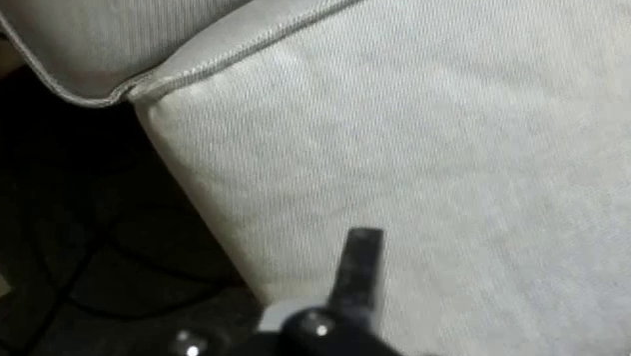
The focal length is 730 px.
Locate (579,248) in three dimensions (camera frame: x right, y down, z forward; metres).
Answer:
(0.139, 0.037, 0.372)

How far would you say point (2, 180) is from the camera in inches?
36.71

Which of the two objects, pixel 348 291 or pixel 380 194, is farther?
pixel 380 194

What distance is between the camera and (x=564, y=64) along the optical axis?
0.35 meters

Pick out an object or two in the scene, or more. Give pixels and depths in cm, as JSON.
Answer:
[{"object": "pale armrest", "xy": [582, 130], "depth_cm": 35.6}]

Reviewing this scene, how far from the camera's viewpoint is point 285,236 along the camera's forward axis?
1.229 feet

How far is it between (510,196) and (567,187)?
0.099 ft

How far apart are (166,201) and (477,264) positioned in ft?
2.10

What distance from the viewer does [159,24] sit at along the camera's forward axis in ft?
1.41

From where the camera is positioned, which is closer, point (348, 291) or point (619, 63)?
point (348, 291)

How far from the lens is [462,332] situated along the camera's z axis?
1.266 feet

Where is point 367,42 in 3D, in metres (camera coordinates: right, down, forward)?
(0.025, -0.064, 0.349)

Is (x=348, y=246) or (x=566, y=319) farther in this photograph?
(x=566, y=319)

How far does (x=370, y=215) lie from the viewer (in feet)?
1.22

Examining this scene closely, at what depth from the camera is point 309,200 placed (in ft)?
1.21

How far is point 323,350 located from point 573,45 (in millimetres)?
282

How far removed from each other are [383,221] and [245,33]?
0.372 feet

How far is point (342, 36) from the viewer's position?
0.35m
